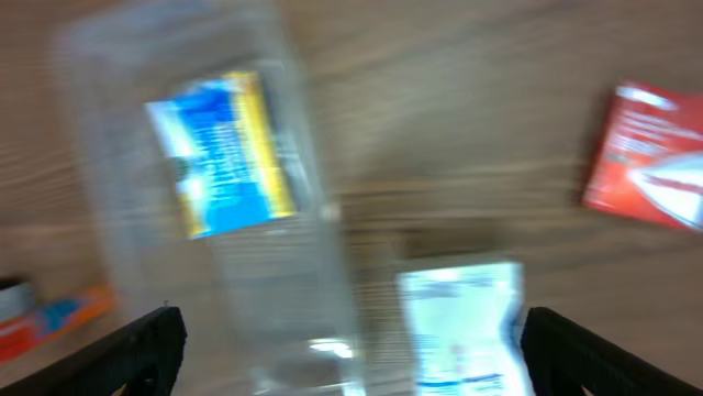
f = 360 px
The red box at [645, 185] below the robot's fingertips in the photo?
No.
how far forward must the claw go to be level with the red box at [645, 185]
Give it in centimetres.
15.2 cm ahead.
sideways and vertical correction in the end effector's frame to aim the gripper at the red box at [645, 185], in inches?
You'd move 7.9 in right and 0.9 in down.
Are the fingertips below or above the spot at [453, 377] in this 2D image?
In the 2D image, the fingertips are above the spot at [453, 377].
